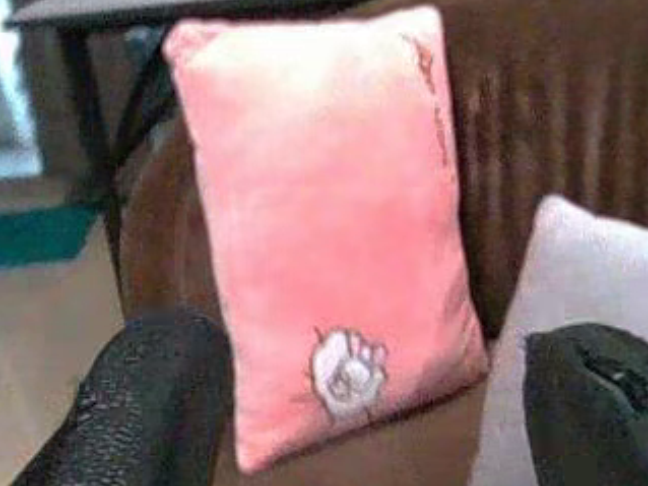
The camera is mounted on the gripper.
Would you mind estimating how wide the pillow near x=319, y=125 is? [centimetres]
23.1 centimeters
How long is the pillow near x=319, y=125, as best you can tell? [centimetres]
35.4 centimeters
